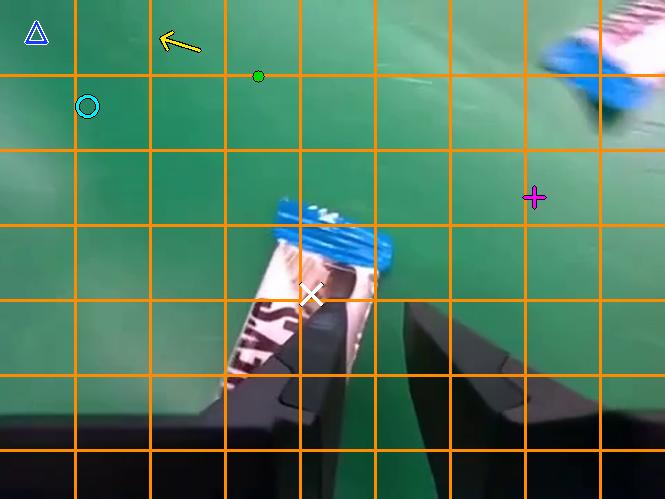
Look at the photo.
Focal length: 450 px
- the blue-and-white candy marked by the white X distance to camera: 120mm
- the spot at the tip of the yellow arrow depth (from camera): 161mm
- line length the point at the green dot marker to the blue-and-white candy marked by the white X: 81mm
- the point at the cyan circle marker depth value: 150mm
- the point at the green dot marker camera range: 154mm
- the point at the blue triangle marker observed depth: 163mm
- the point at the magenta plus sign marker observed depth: 135mm
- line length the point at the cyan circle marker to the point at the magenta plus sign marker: 146mm
